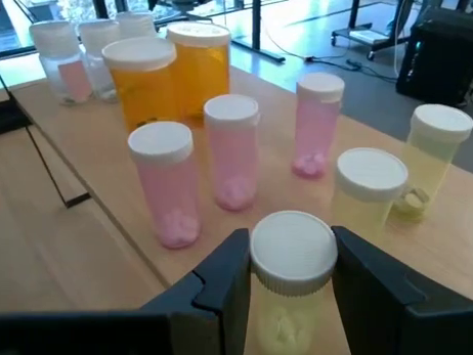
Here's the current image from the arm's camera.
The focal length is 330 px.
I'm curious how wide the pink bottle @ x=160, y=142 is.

1.0 inches

